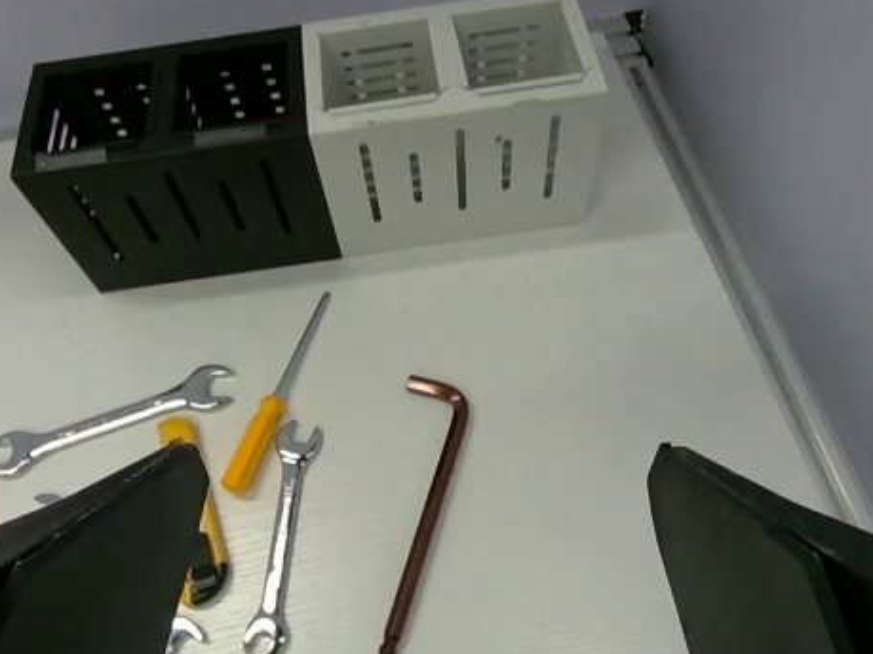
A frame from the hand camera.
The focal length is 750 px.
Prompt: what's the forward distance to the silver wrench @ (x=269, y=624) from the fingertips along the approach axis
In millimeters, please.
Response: 85 mm

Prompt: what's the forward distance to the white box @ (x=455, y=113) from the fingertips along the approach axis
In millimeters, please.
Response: 334 mm

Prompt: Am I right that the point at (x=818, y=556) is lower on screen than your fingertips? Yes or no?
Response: Yes

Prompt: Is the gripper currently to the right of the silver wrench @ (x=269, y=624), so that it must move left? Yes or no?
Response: Yes

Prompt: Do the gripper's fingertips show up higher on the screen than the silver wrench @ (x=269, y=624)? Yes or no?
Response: Yes

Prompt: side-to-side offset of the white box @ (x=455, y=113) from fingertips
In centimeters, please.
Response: 1.9 cm to the right

